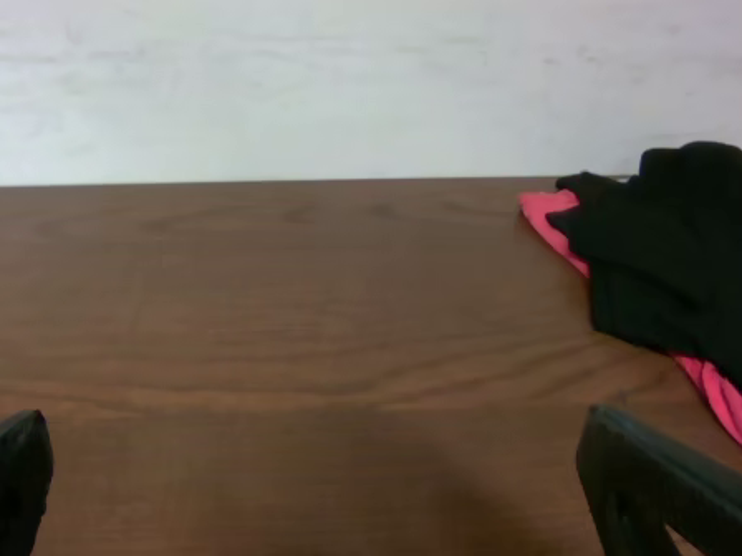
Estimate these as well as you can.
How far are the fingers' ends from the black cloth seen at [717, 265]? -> Approx. 41.7 centimeters
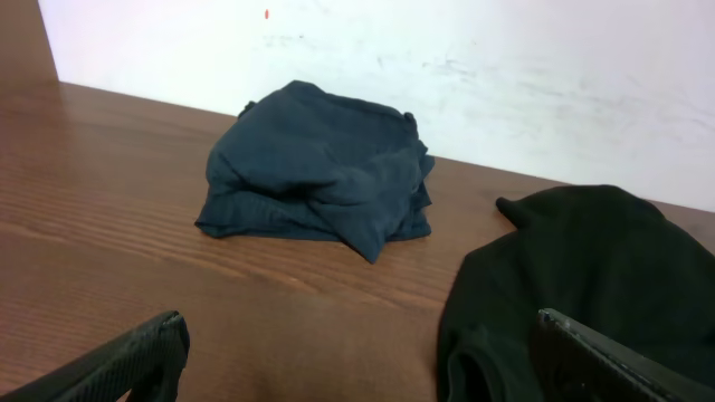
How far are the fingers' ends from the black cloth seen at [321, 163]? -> Approx. 26.3 centimeters
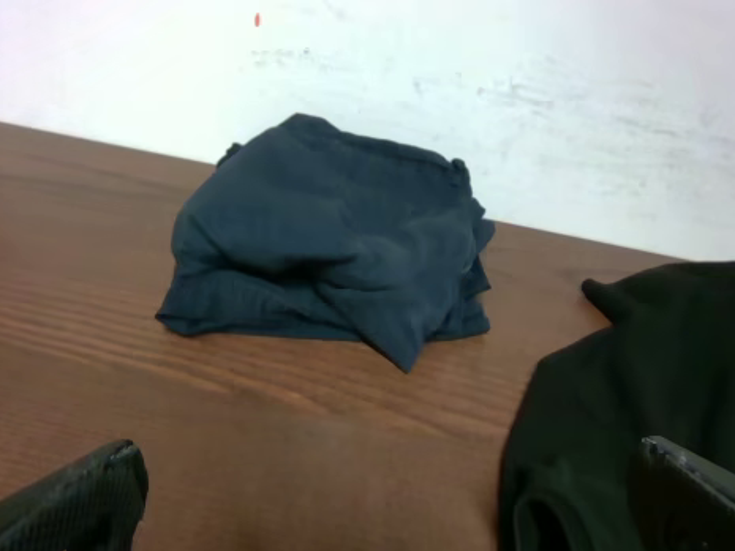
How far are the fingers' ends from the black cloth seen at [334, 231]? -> Approx. 26.3 centimeters
